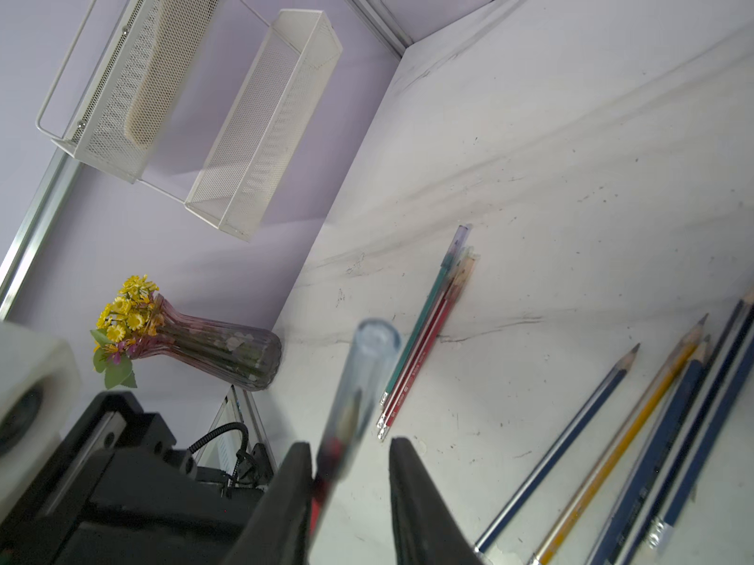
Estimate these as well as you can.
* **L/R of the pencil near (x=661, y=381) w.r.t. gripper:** right
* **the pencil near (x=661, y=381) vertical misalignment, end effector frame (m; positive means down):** 0.046
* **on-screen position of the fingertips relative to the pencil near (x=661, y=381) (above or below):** below
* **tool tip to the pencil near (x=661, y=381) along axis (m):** 0.078
